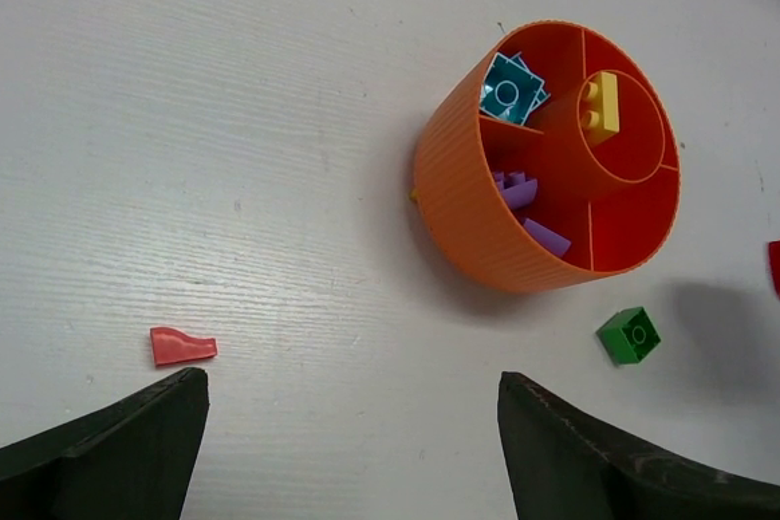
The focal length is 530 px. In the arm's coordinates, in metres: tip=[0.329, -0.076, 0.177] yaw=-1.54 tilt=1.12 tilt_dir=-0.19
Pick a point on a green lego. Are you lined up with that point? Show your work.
Green lego: at (627, 335)
Spot straight below the gripper: (242, 400)
Offset right in the picture ≈ 0.280 m
Offset up in the picture ≈ 0.053 m
Picture right, in the arm's axes = (cos(yaw), sin(yaw)) = (cos(-1.54), sin(-1.54)) = (0.031, -1.000)
Picture up, in the arm's axes = (-sin(yaw), cos(yaw)) = (1.000, 0.031)
Move = offset right × picture right + offset up × picture up = 0.280 × (0.031, -1.000) + 0.053 × (1.000, 0.031) = (0.062, -0.278) m
Goal = tip + move = (0.329, -0.076) + (0.062, -0.278) = (0.391, -0.354) m
Distance to move = √(0.062² + (-0.278)²) = 0.285 m
Lined up (within 0.02 m)? 0.285 ≥ 0.02, so no
